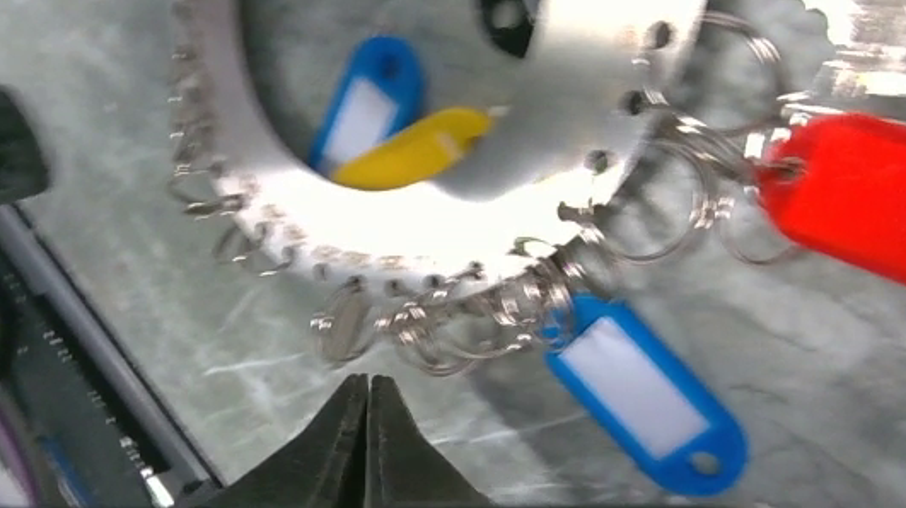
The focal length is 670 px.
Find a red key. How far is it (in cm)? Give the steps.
Position in the image: (850, 207)
Edge pixels: (841, 115), (841, 258)
Size in the image = 258 - 115 = 143 px
True size: about 2.3 cm
Distance = focal length * true size / size in the image = 670 * 2.3 / 143 = 10.8 cm
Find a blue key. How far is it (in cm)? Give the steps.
Position in the image: (683, 438)
Edge pixels: (576, 327), (730, 486)
Size in the image = sqrt((730 - 576)^2 + (486 - 327)^2) = 221 px
True size: about 4.3 cm
Distance = focal length * true size / size in the image = 670 * 4.3 / 221 = 13.0 cm
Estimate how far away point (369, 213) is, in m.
0.159
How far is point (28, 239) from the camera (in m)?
0.304
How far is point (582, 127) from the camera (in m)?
0.123
